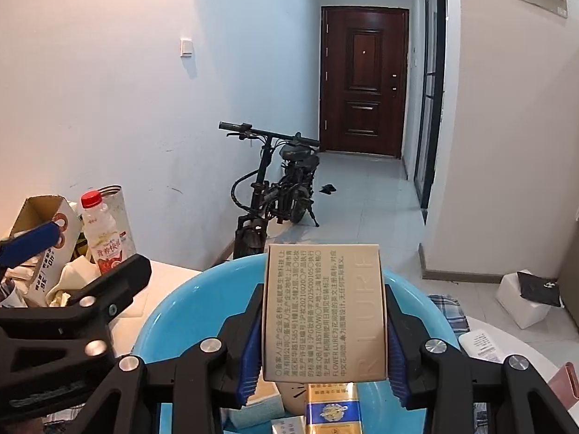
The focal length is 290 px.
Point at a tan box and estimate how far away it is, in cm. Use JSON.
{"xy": [325, 314], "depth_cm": 9.4}
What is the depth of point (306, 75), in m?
2.977
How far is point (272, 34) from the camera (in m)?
1.934
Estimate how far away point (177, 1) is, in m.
0.879
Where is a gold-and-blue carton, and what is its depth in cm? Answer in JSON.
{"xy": [332, 421], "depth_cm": 22.1}
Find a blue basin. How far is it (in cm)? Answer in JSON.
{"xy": [183, 322], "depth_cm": 27.4}
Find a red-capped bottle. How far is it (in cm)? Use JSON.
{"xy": [102, 236], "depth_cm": 37.3}
